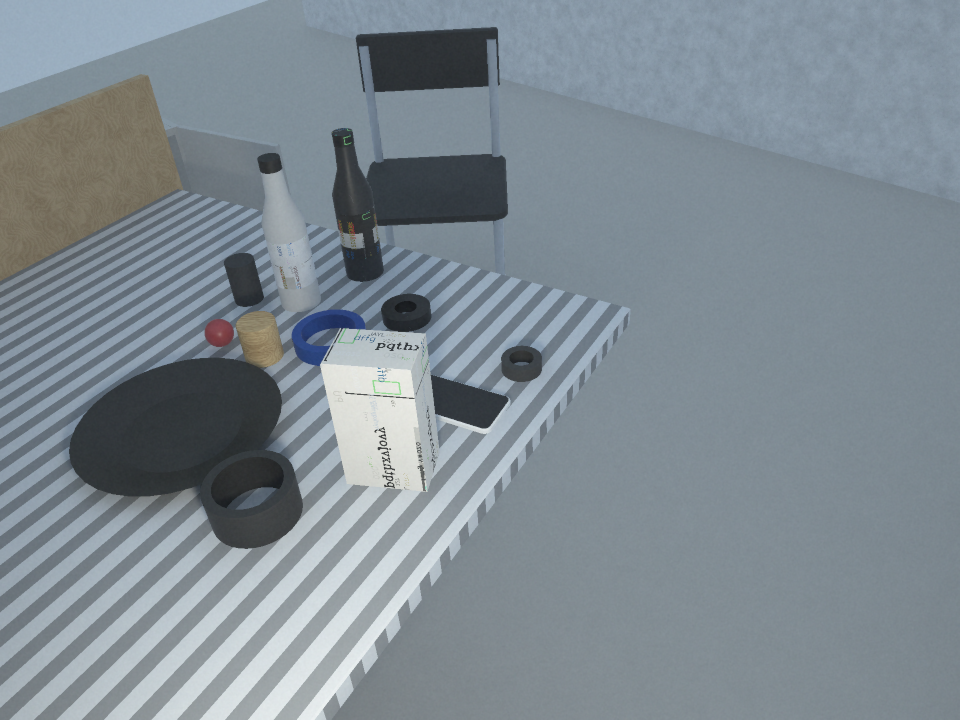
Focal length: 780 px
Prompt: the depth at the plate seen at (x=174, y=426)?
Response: 97.3 centimeters

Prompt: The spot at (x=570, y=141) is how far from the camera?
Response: 375.8 centimeters

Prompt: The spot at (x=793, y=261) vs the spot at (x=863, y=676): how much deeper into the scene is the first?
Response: 124.0 centimeters

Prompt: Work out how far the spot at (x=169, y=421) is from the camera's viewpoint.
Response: 98.1 centimeters

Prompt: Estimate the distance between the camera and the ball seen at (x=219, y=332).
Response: 108.4 centimeters

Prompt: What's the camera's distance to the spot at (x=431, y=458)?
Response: 87.7 centimeters

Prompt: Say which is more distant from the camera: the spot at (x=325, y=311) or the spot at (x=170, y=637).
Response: The spot at (x=325, y=311)

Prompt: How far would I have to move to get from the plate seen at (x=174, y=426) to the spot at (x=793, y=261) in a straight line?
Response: 239.4 centimeters

